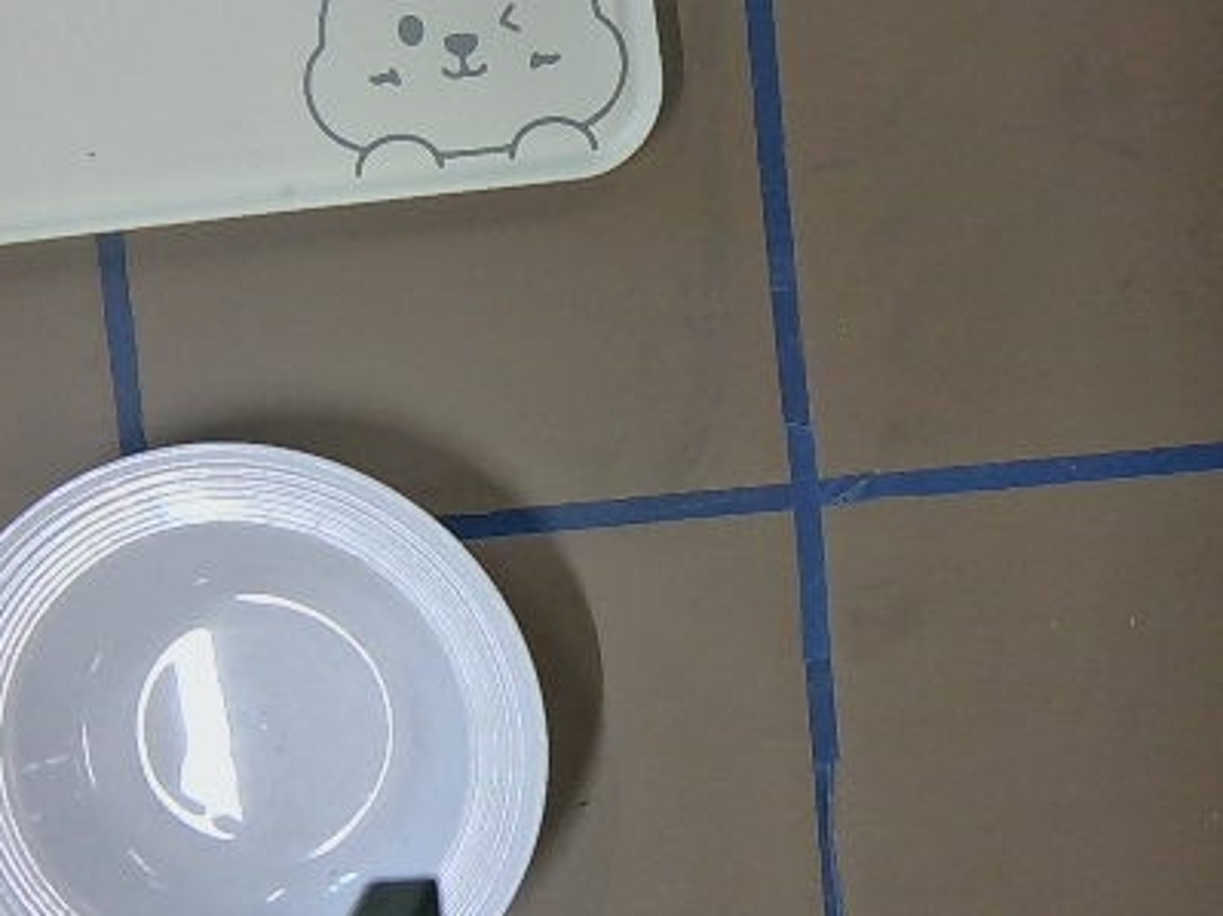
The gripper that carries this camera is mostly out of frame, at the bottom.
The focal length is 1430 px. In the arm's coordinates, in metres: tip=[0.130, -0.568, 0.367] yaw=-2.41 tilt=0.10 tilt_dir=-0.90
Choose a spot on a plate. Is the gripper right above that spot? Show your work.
Plate: at (228, 693)
Spot straight below the gripper: (794, 534)
Offset right in the image ≈ -0.211 m
Offset up in the image ≈ -0.054 m
Image right, in the arm's axes = (cos(yaw), sin(yaw)) = (cos(-2.41), sin(-2.41)) = (-0.744, -0.668)
Image up, in the arm's axes = (-sin(yaw), cos(yaw)) = (0.668, -0.744)
Move = offset right · image right + offset up · image up = -0.211 · (-0.744, -0.668) + (-0.054) · (0.668, -0.744) = (0.121, 0.181) m
Goal = tip + move = (0.130, -0.568) + (0.121, 0.181) = (0.251, -0.387) m
Length of the move = √(0.121² + 0.181²) = 0.218 m
Lined up (within 0.02 m)? 0.218 ≥ 0.02, so no
